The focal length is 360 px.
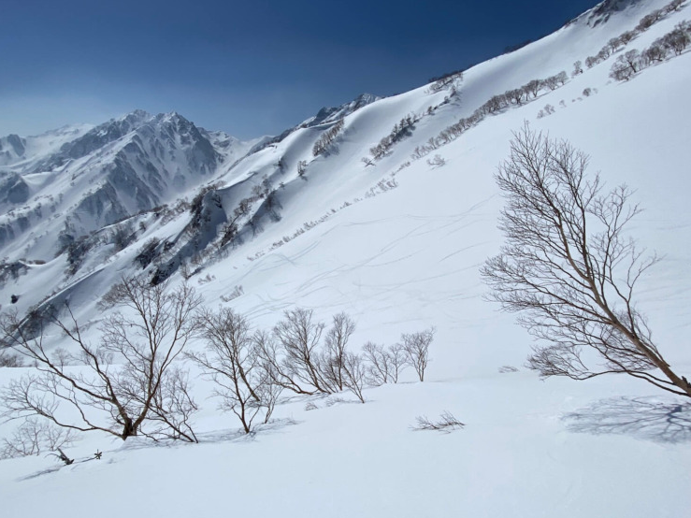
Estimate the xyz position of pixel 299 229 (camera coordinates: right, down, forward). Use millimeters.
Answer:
(-8240, -4890, 63865)

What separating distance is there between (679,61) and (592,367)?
42.3 metres

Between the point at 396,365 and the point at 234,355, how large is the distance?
8309mm

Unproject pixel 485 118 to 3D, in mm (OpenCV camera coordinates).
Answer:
(25955, -25945, 72581)

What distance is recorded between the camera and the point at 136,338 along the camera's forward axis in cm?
3728

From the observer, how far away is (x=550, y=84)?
3018 inches

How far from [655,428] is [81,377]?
24959mm

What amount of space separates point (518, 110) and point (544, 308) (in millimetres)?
63334

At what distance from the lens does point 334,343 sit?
2048 centimetres

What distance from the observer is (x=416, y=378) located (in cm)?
1754

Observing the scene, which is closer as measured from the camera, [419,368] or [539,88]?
[419,368]

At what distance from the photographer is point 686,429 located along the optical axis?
4738mm

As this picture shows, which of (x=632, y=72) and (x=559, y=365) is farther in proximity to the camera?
(x=632, y=72)

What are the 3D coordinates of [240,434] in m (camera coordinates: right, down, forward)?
(-2.64, 4.40, 8.59)

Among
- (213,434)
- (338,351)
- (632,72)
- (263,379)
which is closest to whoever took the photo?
(213,434)

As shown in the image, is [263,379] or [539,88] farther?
[539,88]

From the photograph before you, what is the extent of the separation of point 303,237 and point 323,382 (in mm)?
36166

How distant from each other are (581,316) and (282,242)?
53868mm

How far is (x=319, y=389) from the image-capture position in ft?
54.0

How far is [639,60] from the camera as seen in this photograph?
166 ft

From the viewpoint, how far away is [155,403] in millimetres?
9905

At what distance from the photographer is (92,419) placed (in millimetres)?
16087

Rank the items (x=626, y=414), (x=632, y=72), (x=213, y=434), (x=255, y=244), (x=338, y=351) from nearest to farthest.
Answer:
(x=626, y=414), (x=213, y=434), (x=338, y=351), (x=632, y=72), (x=255, y=244)
